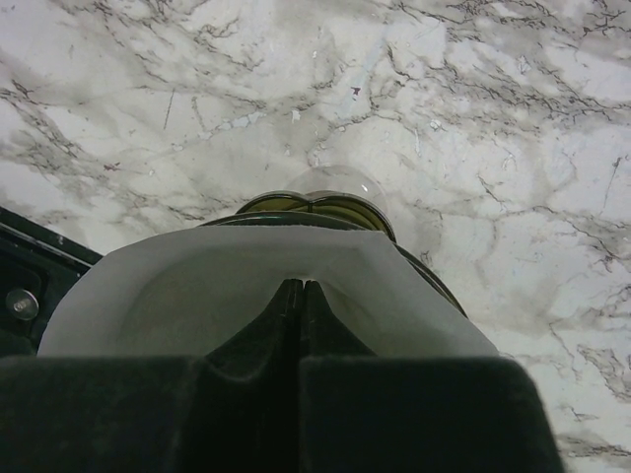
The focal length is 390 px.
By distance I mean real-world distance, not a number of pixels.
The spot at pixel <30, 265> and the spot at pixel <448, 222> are 14.1 in apart.
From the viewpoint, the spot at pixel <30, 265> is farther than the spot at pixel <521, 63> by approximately 2.9 in.
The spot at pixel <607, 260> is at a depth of 11.6 in.
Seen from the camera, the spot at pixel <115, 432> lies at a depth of 1.1 in.
